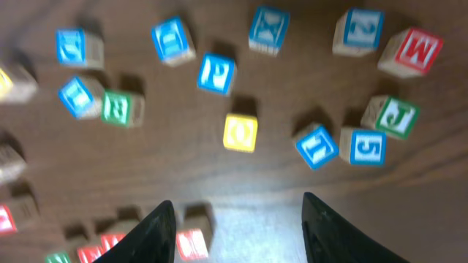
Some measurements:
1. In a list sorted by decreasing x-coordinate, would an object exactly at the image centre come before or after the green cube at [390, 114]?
after
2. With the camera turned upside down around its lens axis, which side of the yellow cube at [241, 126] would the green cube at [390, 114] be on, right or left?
left
